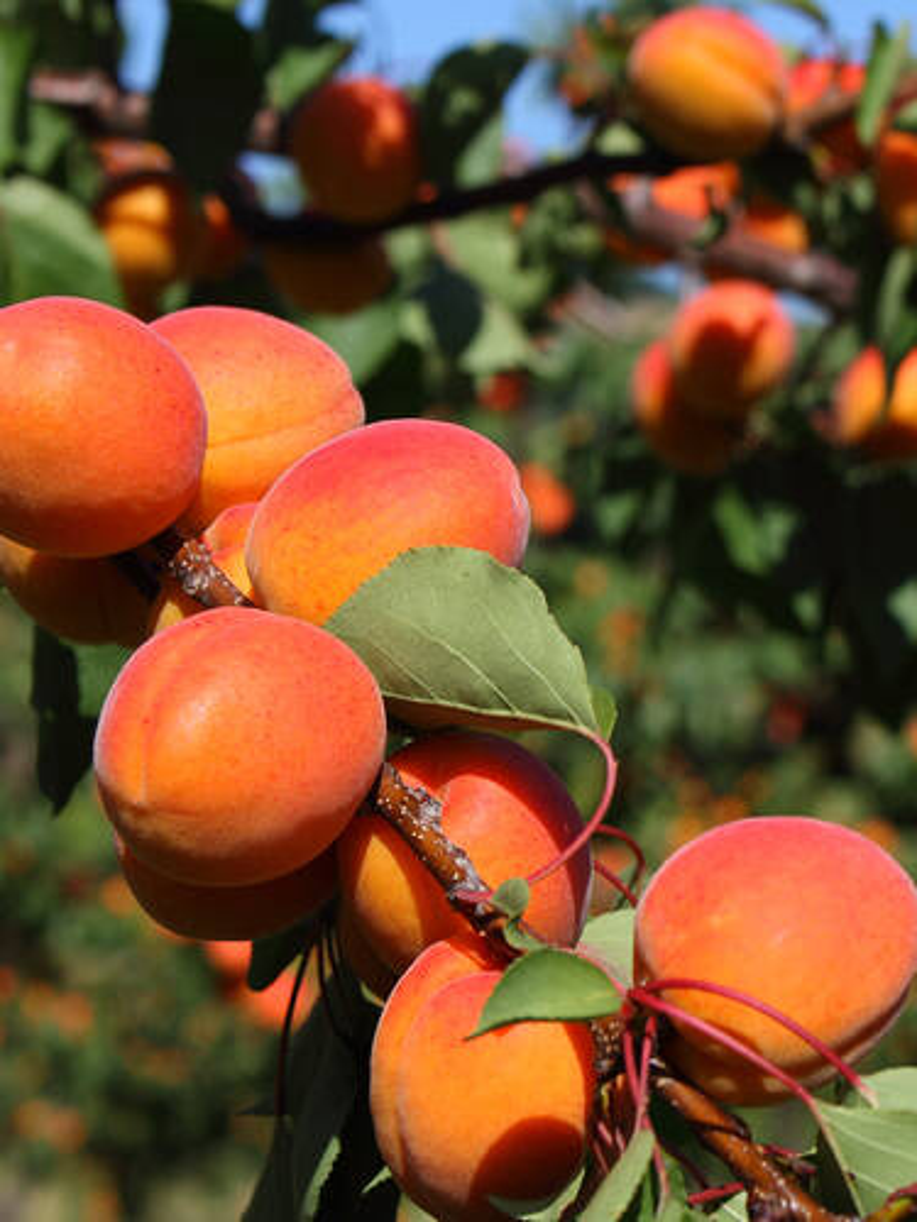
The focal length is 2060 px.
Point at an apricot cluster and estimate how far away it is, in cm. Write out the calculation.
Position in the image: (712, 375)
Endpoints: (663, 460), (761, 287)
Apparent size = √((761 − 663)² + (460 − 287)²) = 199 px
True size ≈ 8.1 cm
Depth = focal length × true size / apparent size = 2060 × 8.1 / 199 = 83.8 cm
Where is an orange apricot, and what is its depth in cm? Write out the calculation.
Position in the image: (238, 746)
Endpoints: (116, 824), (363, 665)
Apparent size = √((363 − 116)² + (824 − 665)²) = 294 px
True size ≈ 4.6 cm
Depth = focal length × true size / apparent size = 2060 × 4.6 / 294 = 32.2 cm
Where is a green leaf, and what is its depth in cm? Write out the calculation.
Position in the image: (465, 643)
Endpoints: (353, 595), (590, 697)
Apparent size = √((590 − 353)² + (697 − 595)²) = 258 px
True size ≈ 4.2 cm
Depth = focal length × true size / apparent size = 2060 × 4.2 / 258 = 33.5 cm
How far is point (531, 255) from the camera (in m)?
0.873
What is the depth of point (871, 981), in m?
0.321
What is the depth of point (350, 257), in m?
0.714
